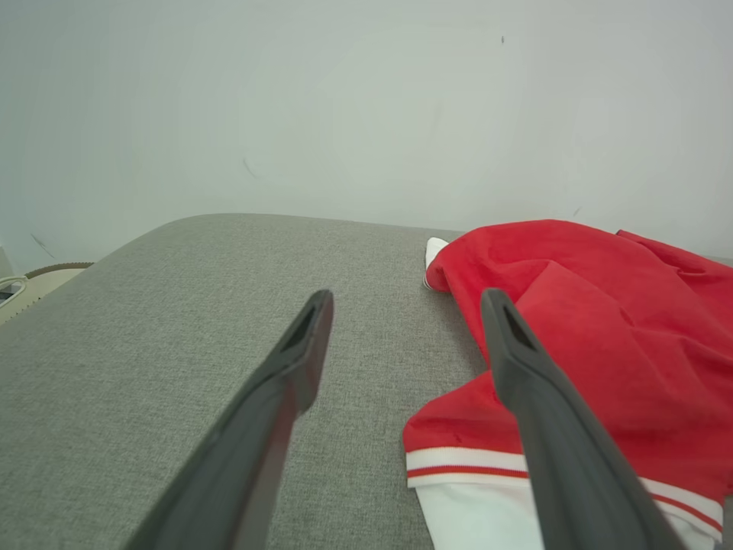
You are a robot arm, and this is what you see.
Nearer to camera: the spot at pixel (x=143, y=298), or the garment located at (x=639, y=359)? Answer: the garment located at (x=639, y=359)
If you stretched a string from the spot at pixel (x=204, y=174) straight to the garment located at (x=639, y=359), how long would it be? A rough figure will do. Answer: roughly 64 cm
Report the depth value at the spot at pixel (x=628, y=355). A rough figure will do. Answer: roughly 18 cm
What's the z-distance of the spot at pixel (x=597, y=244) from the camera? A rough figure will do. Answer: roughly 28 cm
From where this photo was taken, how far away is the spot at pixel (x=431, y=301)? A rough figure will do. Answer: roughly 30 cm
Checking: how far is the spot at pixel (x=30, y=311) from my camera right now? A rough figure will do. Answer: roughly 31 cm
